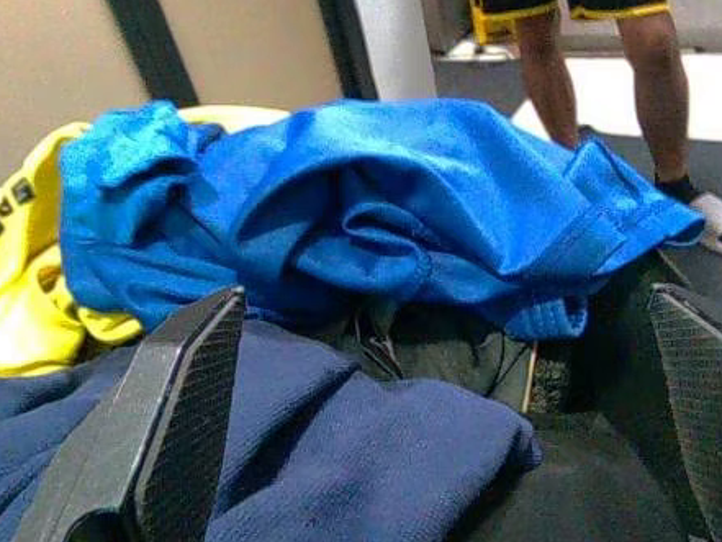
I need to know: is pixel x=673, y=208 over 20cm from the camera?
Yes.

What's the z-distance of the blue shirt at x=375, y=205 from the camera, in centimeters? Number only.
26.6

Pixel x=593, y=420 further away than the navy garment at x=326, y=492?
Yes.

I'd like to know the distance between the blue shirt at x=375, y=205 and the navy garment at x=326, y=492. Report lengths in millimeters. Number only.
128

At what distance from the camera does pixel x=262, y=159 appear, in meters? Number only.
0.272

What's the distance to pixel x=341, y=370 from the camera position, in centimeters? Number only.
24.0

